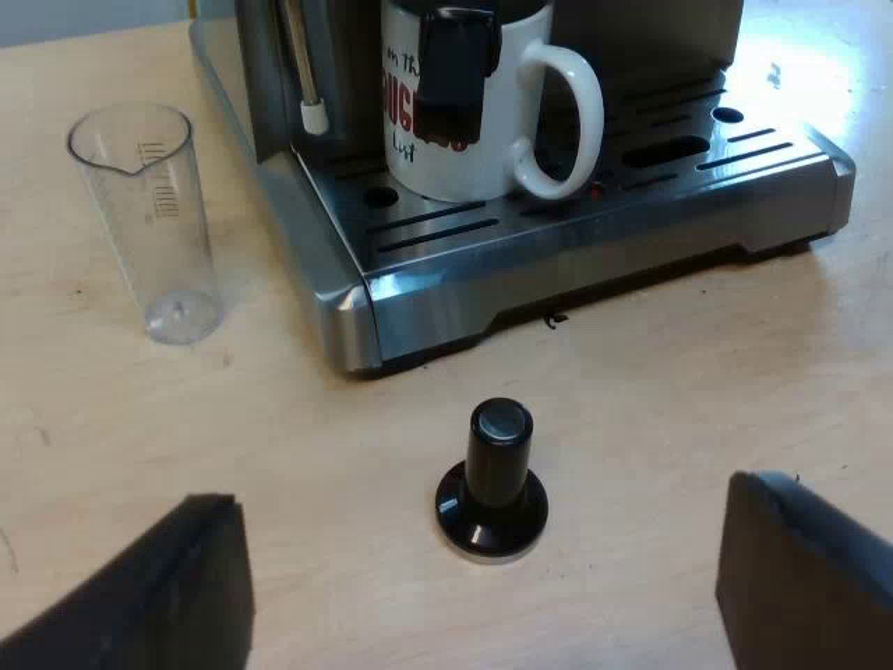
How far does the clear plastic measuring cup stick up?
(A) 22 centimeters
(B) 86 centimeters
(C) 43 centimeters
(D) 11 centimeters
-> D
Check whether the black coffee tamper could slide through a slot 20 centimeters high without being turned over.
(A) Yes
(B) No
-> A
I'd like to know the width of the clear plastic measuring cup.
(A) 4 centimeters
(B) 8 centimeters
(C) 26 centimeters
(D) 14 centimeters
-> A
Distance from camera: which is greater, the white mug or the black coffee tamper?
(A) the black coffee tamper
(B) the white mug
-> B
